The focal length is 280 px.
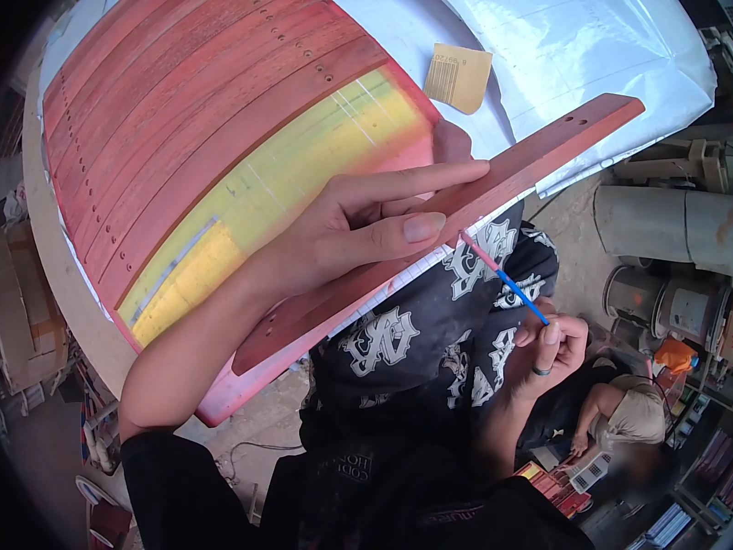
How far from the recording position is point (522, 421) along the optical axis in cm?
27.7

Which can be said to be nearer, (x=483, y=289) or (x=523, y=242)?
(x=483, y=289)

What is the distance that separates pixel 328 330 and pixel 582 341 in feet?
0.78

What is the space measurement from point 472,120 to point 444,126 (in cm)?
5.7

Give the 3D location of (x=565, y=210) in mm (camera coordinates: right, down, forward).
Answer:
(885, -289, 1012)

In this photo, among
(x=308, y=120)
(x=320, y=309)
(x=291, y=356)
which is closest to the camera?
(x=320, y=309)

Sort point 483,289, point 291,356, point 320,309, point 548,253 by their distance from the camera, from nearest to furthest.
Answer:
point 320,309, point 291,356, point 483,289, point 548,253

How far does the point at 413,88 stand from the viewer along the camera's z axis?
22.1 centimetres

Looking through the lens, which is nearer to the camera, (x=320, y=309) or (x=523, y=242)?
(x=320, y=309)

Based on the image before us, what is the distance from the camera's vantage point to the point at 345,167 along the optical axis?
230 millimetres

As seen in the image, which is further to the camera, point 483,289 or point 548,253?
point 548,253

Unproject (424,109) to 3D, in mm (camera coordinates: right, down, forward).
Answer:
(51, -155, 227)

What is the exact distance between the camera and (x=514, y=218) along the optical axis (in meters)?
0.32

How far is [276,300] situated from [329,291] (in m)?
0.05

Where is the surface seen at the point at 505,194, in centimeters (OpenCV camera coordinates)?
(7.5, -4.4, 13.6)

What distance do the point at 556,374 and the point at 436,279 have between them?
18.0 centimetres

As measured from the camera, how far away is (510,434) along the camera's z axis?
0.942 ft

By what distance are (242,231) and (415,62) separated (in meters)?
0.23

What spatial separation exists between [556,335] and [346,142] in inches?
9.73

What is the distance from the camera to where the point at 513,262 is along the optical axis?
19.16 inches

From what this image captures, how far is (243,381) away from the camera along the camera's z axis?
0.25 m

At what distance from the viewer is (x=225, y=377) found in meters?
0.25

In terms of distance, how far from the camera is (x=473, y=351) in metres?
0.43
